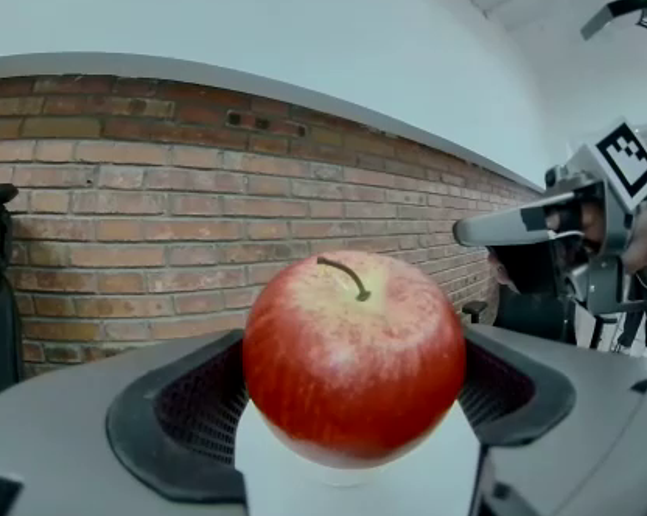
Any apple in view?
Yes.

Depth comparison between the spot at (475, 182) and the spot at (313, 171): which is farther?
The spot at (475, 182), I'd say.

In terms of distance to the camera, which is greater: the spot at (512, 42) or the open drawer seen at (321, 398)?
No open drawer in view, so I can't say.

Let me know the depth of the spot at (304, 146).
Around 61.9cm.

